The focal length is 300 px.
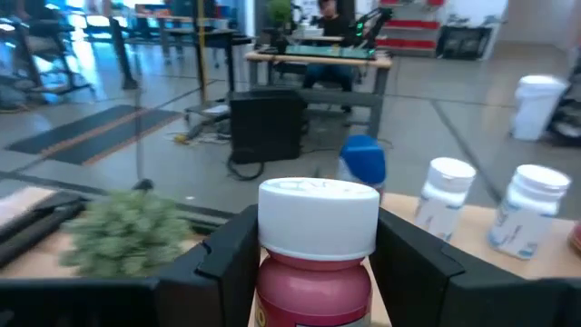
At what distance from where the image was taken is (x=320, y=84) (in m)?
2.960

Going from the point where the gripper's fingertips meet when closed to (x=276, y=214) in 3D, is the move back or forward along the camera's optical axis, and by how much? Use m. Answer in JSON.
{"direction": "back", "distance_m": 0.025}

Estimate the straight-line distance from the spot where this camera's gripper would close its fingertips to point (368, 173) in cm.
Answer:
18.8

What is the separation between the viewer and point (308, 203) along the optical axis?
0.080 meters

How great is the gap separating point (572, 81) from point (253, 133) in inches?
124.26

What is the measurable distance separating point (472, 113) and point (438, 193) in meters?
4.012

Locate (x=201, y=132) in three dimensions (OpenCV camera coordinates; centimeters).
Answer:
(-87.6, -33.3, 298.8)

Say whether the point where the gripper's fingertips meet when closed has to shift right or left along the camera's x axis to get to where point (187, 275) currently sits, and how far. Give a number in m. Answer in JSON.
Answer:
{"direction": "left", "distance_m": 0.030}

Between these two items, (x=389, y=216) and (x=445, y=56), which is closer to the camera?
(x=389, y=216)

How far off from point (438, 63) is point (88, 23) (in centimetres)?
575.0

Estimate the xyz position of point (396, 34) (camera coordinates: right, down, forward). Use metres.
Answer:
(1.981, -2.384, 5.333)

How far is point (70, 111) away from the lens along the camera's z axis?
359.8 centimetres

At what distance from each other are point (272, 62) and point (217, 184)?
1.178 m

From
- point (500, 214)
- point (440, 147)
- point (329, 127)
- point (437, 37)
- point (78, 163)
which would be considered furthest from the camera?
point (437, 37)

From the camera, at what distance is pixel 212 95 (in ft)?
12.394

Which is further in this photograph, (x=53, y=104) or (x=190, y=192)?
(x=53, y=104)

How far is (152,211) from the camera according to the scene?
373mm

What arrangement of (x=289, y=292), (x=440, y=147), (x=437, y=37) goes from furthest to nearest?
(x=437, y=37) > (x=440, y=147) > (x=289, y=292)

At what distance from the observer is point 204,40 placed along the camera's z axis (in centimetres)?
275.1

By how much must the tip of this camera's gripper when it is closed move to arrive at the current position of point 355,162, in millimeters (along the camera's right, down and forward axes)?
(56, -21, 181)

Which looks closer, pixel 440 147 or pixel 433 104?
pixel 440 147

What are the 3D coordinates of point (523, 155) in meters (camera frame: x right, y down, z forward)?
(2.150, -0.084, 2.657)

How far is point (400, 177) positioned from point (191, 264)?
240.1 centimetres

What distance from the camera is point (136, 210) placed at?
1.204 feet

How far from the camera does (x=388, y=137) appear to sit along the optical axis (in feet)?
9.703

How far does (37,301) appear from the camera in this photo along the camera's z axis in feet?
0.114

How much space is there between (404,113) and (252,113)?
214.1 centimetres
